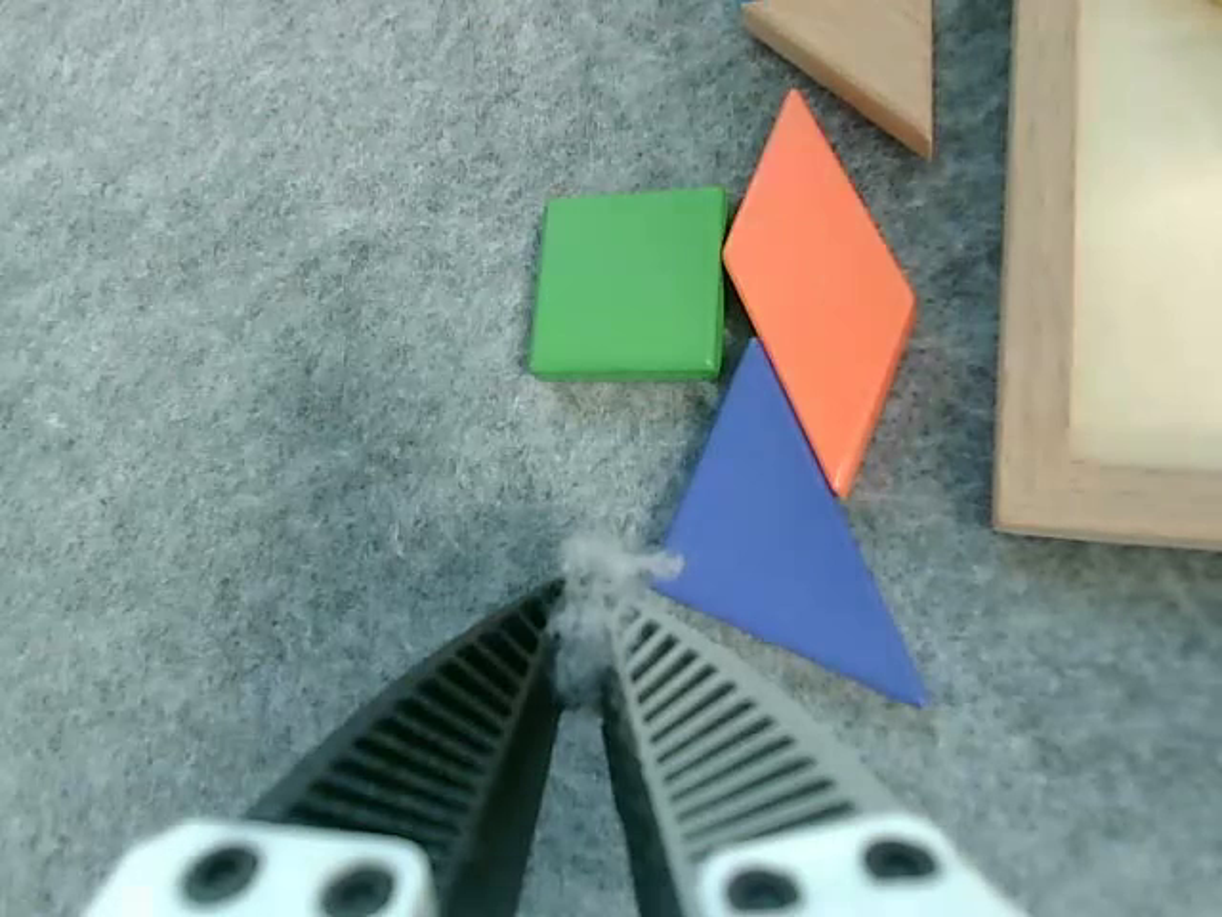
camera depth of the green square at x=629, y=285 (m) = 0.159
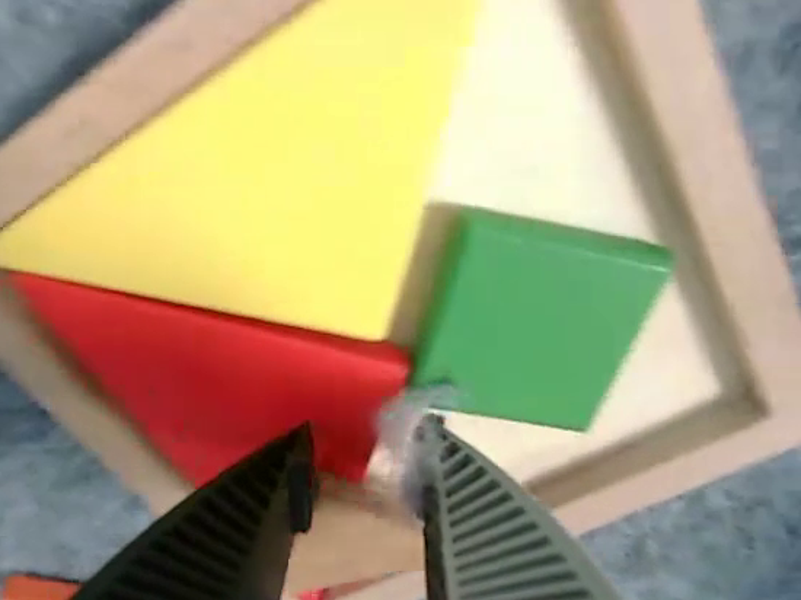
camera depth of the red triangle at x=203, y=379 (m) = 0.119
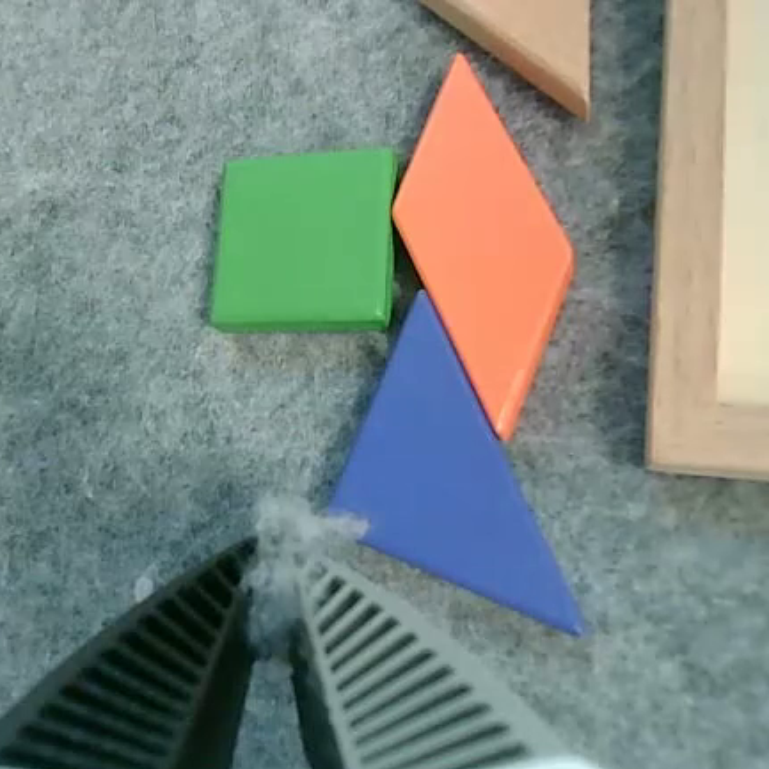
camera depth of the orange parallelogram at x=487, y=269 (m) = 0.143
